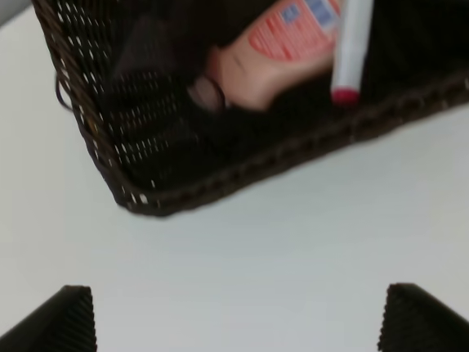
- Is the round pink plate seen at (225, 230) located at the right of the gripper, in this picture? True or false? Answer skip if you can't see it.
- skip
- Locate the pink bottle with one point. Answer skip if you can't see it.
- (282, 44)
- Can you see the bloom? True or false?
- False
- Where in the image do you see a white marker, and how far from the camera (in millimetres)? Answer skip if you can't see it.
- (354, 33), 262 millimeters
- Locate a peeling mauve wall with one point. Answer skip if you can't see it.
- skip
